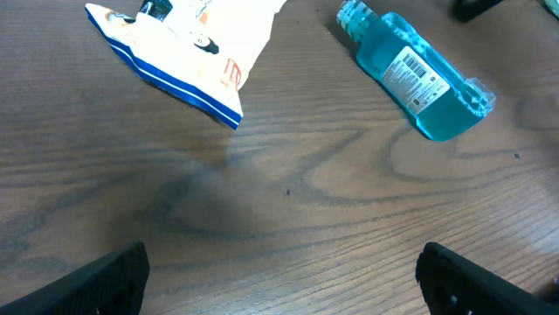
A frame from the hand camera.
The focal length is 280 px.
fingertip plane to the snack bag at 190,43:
13 cm
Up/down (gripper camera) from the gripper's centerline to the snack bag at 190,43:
Up
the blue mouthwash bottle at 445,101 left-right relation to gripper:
Right
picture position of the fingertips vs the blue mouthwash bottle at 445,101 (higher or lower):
Lower
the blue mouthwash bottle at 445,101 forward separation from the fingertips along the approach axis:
20 cm
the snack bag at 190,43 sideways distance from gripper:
6 cm left
